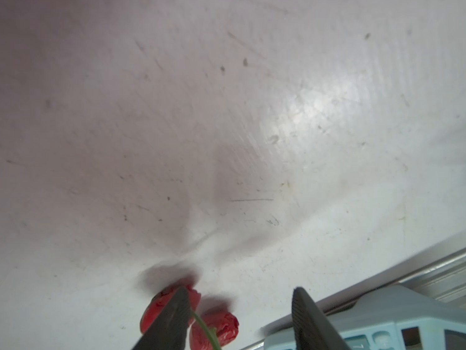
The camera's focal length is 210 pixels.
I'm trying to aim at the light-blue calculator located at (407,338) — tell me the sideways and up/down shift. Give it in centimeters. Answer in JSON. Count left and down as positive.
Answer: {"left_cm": -11.1, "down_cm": 5.8}
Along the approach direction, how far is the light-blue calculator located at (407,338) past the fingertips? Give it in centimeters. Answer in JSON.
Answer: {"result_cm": 1.6}
